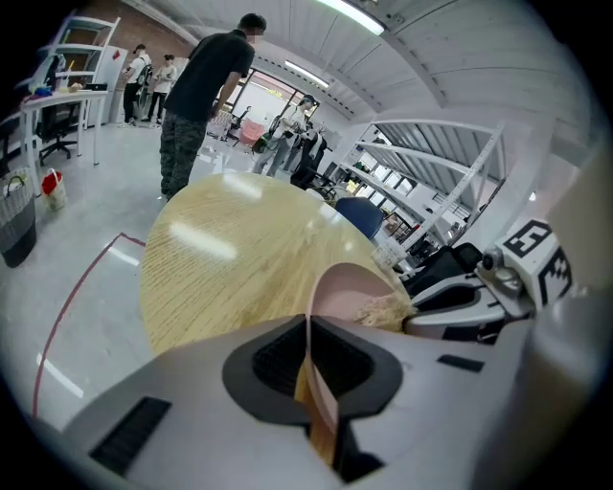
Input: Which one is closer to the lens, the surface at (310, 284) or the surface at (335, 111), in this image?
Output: Pretty sure it's the surface at (310, 284).
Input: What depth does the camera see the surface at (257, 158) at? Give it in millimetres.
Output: Approximately 3597mm.
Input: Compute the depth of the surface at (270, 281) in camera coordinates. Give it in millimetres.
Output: Looks like 155mm.
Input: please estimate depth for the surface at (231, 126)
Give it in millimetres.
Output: About 3800mm.
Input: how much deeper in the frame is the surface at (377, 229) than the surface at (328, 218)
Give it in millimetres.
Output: Looks like 622mm.
